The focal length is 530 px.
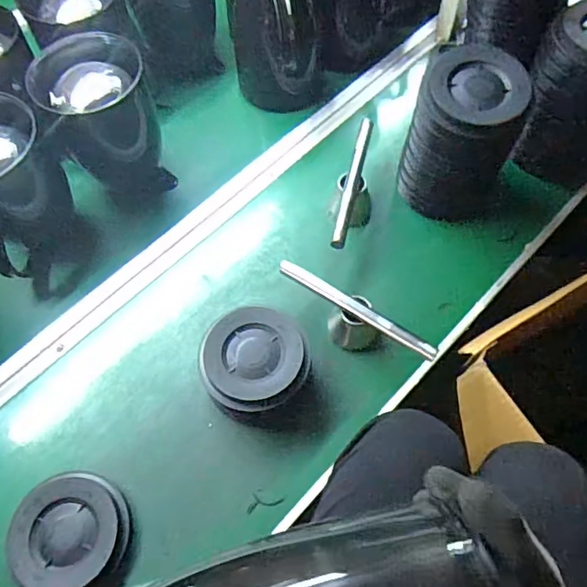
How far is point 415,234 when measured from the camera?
0.736 m

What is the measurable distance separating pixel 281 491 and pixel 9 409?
329 millimetres

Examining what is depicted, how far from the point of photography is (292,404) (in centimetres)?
61.4

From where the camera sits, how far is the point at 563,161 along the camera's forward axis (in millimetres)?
768

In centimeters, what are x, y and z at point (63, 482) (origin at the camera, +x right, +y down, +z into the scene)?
(-24.6, 20.2, 57.2)

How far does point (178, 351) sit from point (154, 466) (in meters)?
0.136

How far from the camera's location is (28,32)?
2.209 ft

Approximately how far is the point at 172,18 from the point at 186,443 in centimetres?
58.8

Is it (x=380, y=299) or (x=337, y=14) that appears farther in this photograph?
(x=337, y=14)

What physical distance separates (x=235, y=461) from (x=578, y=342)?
0.557 m

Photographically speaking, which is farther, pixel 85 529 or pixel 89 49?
pixel 89 49

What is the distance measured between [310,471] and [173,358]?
212mm

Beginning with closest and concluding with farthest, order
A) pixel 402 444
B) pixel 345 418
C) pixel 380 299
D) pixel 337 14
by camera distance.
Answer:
1. pixel 402 444
2. pixel 345 418
3. pixel 380 299
4. pixel 337 14

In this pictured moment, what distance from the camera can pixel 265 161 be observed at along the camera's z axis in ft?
2.576

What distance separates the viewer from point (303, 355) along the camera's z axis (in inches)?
22.82

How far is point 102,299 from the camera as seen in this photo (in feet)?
2.232

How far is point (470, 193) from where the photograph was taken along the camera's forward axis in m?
0.711

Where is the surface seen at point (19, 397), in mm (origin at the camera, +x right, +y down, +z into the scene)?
(-320, 122, 623)

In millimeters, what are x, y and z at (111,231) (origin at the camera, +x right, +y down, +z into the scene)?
(-256, -87, 752)

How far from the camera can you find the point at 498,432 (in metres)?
0.626

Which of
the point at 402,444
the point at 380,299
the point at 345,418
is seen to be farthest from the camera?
the point at 380,299

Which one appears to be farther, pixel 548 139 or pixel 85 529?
pixel 548 139

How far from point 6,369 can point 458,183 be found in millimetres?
611
